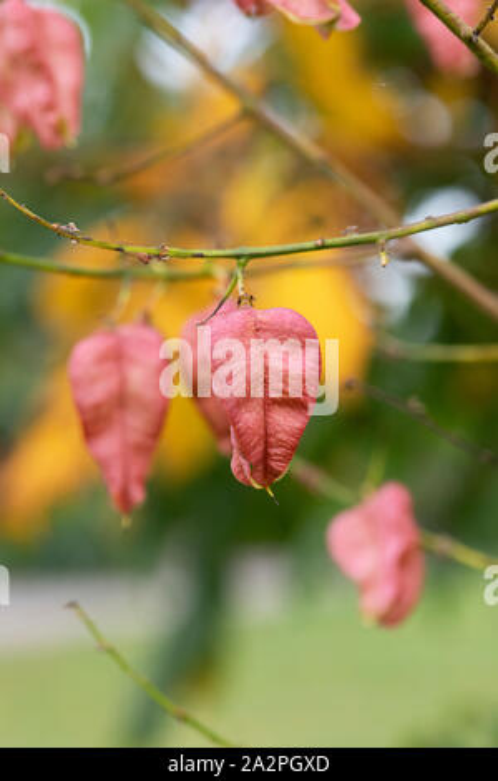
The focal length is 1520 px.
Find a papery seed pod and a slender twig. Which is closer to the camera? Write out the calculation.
Papery seed pod: at (120, 404), depth ≈ 34.7 cm
Slender twig: at (146, 160), depth ≈ 43.7 cm
Compare the depths: 34.7 < 43.7
Closer: papery seed pod
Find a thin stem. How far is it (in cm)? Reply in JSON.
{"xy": [146, 682], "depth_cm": 36.8}
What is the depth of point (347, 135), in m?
0.625
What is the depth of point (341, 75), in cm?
60.6
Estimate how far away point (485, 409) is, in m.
0.589
